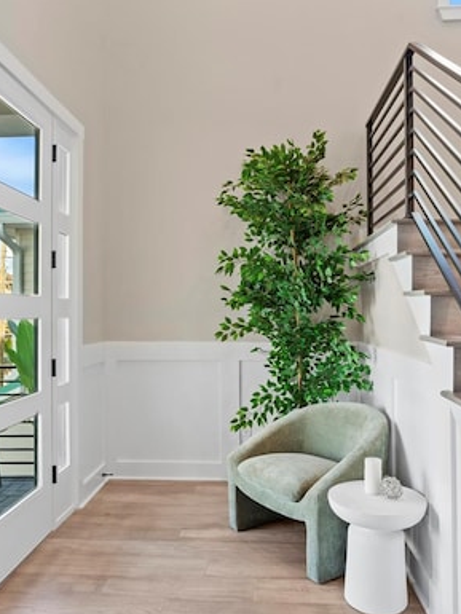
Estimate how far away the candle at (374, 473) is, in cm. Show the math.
Edges: (373, 456), (373, 495)
Real size ≈ 16.2 cm
Size in pixels = 495 - 456 = 39 px
Focal length ≈ 520 px
Depth = focal length × real size / size in pixels = 520 × 16.2 / 39 = 216.0 cm
